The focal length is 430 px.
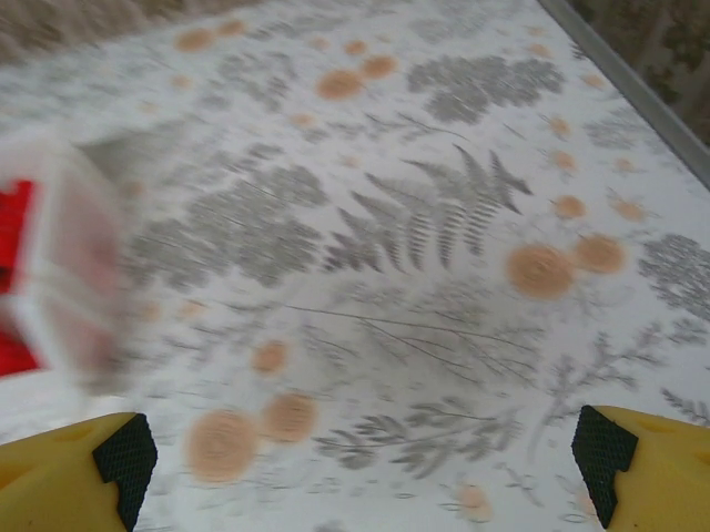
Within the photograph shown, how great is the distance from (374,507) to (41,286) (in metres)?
0.20

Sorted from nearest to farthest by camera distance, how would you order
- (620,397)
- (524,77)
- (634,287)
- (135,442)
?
1. (135,442)
2. (620,397)
3. (634,287)
4. (524,77)

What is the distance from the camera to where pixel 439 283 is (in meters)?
0.28

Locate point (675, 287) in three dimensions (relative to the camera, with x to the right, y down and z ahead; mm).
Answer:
(191, 13, 258)

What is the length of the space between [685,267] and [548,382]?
0.388 ft

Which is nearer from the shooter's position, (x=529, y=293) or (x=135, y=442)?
(x=135, y=442)

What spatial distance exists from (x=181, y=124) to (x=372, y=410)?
0.30m

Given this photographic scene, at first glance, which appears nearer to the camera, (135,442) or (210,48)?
(135,442)

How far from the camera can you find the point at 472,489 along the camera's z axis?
216 mm

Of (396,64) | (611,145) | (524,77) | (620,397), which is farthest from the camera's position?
(396,64)

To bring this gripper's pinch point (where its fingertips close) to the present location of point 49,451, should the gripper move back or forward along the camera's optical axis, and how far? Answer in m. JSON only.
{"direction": "back", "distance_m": 0.021}

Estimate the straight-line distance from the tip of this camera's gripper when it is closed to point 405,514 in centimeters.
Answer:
15.1

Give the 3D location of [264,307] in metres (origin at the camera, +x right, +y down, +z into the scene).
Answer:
(-0.061, 0.027, 0.280)

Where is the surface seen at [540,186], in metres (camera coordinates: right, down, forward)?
(0.130, -0.056, 0.306)

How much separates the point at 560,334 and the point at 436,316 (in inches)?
2.84

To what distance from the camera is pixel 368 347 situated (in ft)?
0.85

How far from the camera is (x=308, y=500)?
0.726 ft

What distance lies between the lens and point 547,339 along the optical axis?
250mm

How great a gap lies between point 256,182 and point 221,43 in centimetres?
20.1

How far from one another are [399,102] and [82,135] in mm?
286

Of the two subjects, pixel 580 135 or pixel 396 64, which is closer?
pixel 580 135

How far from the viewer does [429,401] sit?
0.24 meters

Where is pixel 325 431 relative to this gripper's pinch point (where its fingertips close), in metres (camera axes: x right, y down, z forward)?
(-0.019, 0.056, 0.144)

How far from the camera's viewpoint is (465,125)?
13.54 inches

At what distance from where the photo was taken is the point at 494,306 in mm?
264

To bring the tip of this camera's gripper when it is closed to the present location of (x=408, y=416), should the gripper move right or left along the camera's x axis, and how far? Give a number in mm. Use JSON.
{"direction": "right", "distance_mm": 27}

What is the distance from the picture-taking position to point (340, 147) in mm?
346
